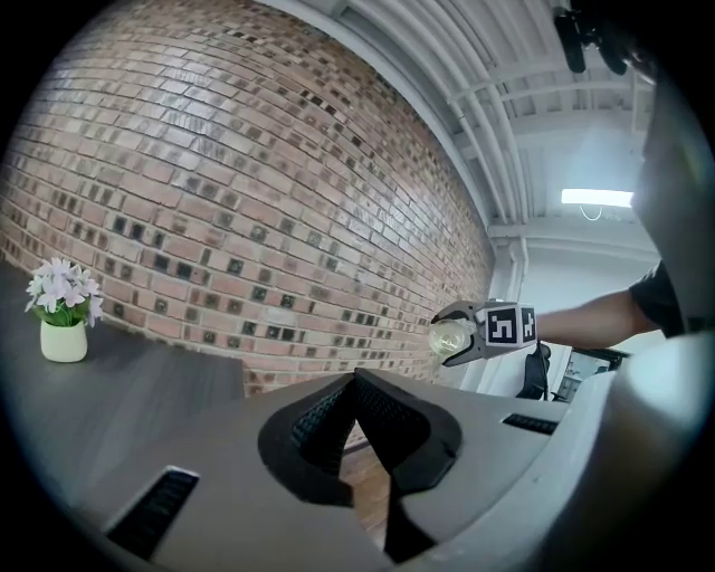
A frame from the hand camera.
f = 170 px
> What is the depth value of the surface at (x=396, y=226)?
82.3 cm
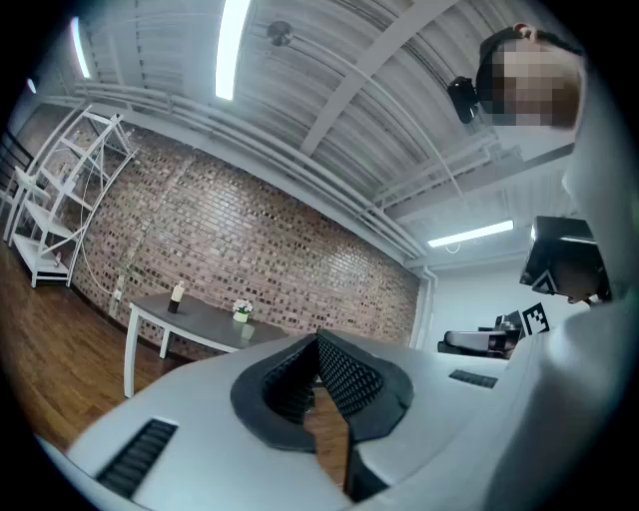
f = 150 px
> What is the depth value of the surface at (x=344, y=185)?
176.5 cm
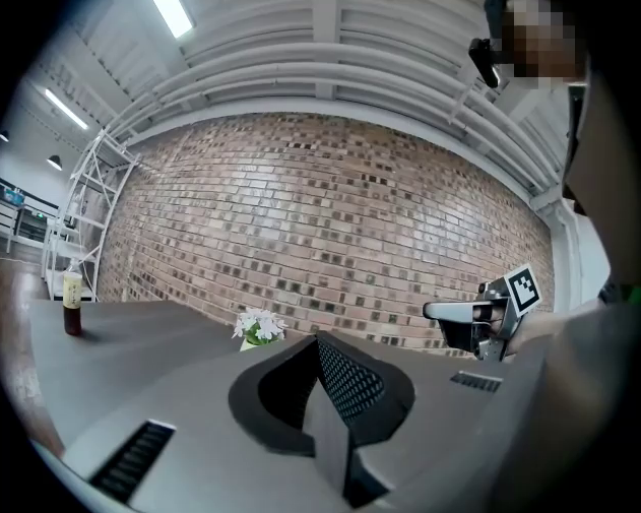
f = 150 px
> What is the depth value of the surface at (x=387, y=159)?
90.2 cm
